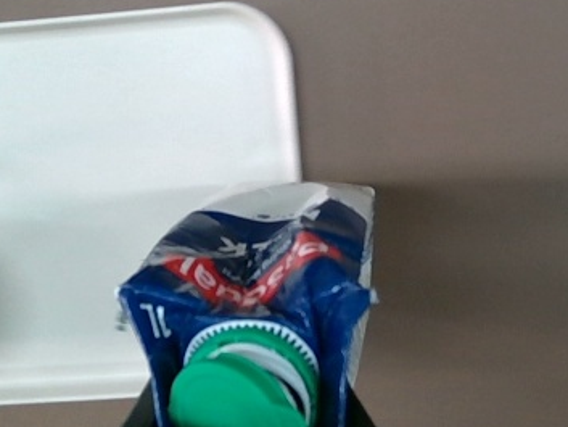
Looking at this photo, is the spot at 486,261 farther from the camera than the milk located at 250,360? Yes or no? yes
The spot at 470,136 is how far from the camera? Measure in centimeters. 34.4 cm
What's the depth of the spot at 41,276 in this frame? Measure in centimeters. 37.7 cm
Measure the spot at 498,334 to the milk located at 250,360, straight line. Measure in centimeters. 27.3 cm
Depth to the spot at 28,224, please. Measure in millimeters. 370 mm
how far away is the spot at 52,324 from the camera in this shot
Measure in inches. 15.1 in
